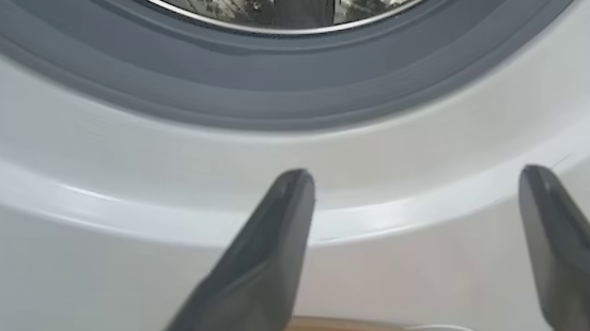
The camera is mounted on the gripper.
Find the depth of the spot at column 12, row 110. [centimeters] 28.6
Depth to the spot at column 369, row 290, please. [centimeters] 37.4
What distance separates the spot at column 12, row 110 from the spot at column 369, row 290 (centimeters)? 23.6
What depth would a depth sensor at the camera report for the spot at column 110, row 318 (centimeters)? 40.7
Need depth of the spot at column 154, row 34 from the camera. [centimeters] 28.6
